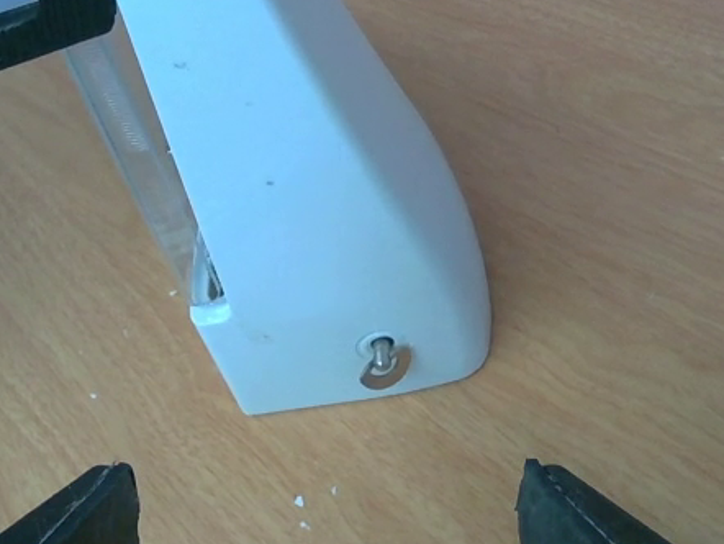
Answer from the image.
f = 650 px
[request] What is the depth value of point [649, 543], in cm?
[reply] 6.9 centimeters.
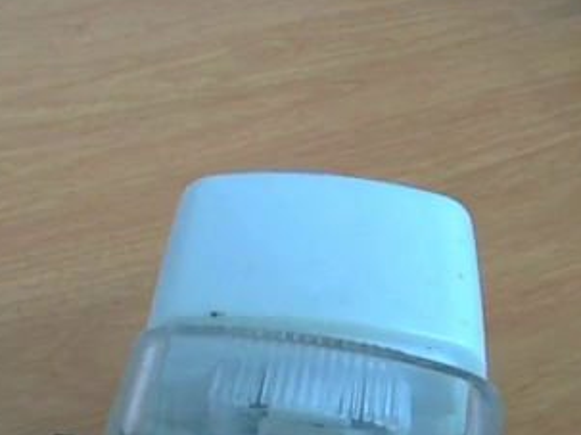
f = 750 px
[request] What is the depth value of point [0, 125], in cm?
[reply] 40.4 centimeters.
